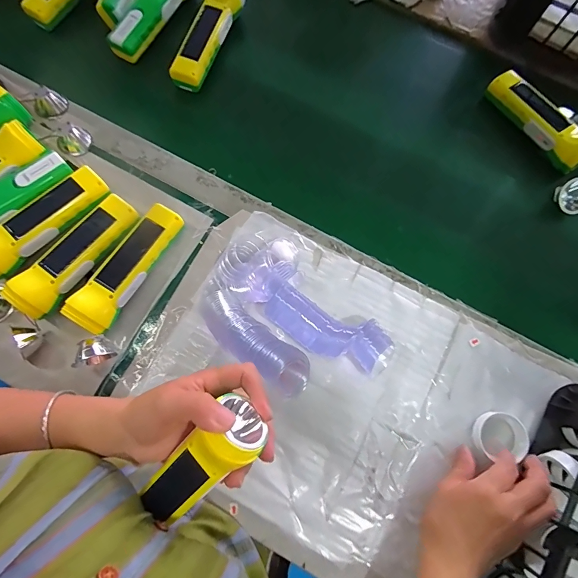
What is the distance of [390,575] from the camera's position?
1.154ft

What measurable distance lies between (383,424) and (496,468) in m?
0.112

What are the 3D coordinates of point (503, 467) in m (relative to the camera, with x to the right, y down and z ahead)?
(0.211, 0.175, 0.347)

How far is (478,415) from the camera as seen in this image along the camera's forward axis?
39.6cm

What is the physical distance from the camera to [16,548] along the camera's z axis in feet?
0.614

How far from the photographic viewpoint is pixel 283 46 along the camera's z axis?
57.5cm

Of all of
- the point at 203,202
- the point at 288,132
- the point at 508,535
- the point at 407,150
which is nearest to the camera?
the point at 508,535

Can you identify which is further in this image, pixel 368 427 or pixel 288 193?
pixel 288 193

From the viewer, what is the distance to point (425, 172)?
577 mm

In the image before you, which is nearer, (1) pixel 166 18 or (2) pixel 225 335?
(2) pixel 225 335

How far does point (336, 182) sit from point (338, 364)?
315 millimetres

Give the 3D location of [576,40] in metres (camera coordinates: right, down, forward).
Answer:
(0.412, -0.356, 0.524)

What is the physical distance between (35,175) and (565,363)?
67.3cm

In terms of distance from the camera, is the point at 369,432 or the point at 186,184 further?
the point at 186,184

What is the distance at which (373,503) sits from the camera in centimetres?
37.1

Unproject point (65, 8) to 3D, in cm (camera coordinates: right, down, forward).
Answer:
(-33.3, -41.8, 53.1)

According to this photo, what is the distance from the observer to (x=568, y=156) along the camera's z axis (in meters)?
0.478

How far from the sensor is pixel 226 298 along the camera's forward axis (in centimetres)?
40.8

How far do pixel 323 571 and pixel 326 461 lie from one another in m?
0.105

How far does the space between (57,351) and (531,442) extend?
54.1 centimetres

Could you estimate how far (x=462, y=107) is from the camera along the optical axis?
21.91 inches

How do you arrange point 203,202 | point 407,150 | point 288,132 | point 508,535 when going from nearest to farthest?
point 508,535
point 203,202
point 288,132
point 407,150

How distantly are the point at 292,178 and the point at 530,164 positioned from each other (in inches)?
13.85
